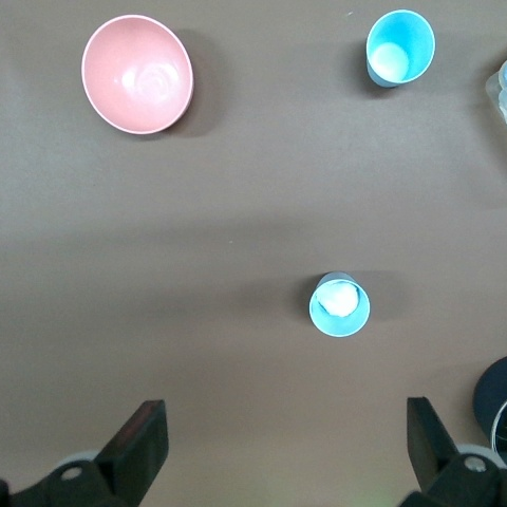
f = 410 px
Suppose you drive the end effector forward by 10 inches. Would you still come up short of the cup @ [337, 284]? Yes
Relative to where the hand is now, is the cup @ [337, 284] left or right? Right
